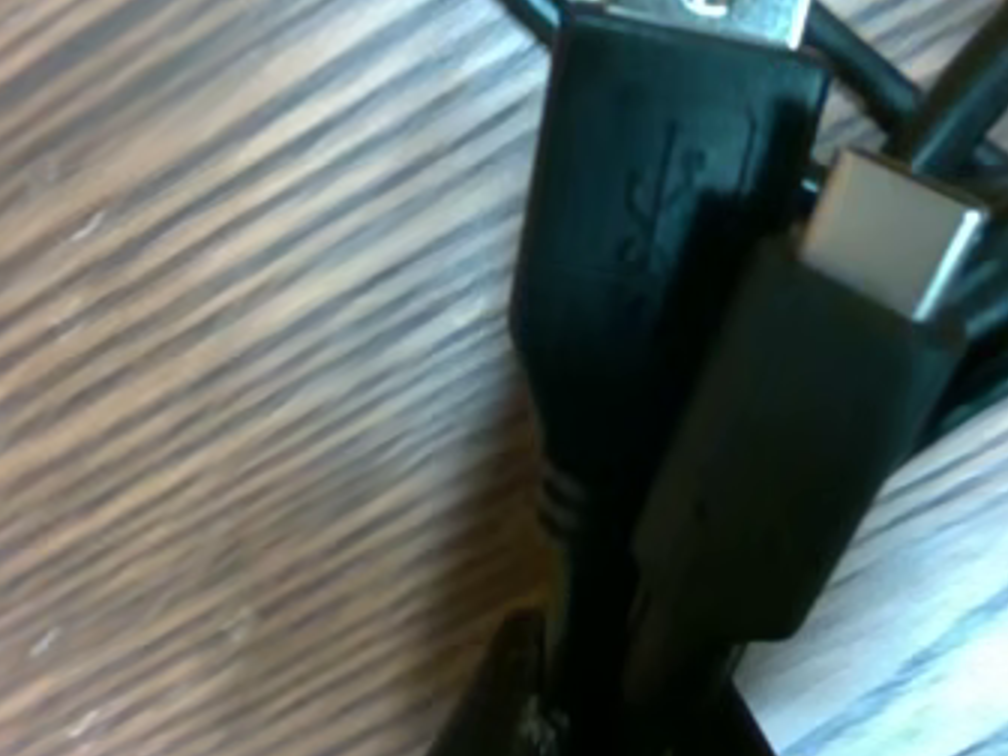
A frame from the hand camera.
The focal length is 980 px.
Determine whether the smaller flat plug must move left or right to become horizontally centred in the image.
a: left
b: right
a
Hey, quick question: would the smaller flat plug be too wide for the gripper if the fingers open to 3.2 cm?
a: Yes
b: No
b
